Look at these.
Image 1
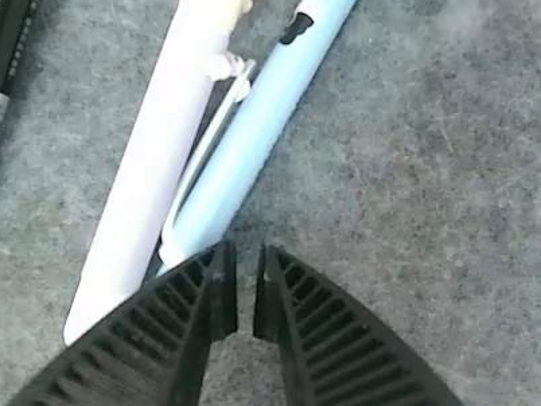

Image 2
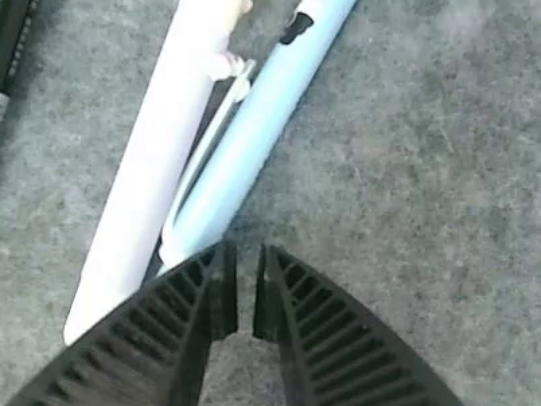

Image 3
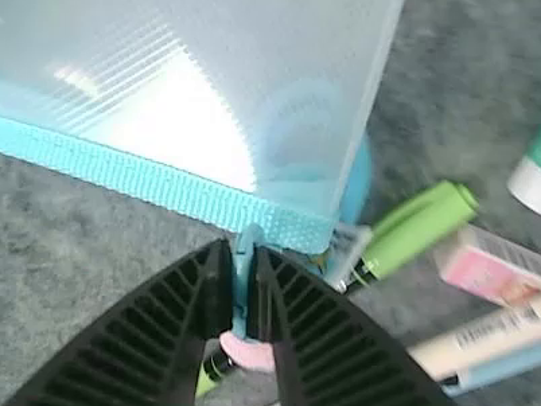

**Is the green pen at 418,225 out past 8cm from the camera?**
Yep.

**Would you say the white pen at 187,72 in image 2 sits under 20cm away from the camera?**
Yep.

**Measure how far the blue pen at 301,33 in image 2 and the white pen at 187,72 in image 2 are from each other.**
About 2.7cm apart.

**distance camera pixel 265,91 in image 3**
I'd say 17.4cm.

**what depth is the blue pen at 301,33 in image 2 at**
The camera is 12.8cm from the blue pen at 301,33 in image 2.

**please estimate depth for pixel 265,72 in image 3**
Around 17.1cm.

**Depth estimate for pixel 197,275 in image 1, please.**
11.6cm from the camera.

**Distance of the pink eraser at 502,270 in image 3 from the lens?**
Estimated at 19.9cm.

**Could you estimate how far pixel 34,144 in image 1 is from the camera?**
The depth is 13.0cm.

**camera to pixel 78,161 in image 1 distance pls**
That's 13.1cm.

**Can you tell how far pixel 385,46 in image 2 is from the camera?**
The depth is 14.0cm.

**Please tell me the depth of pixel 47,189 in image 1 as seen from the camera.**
Close to 13.0cm.

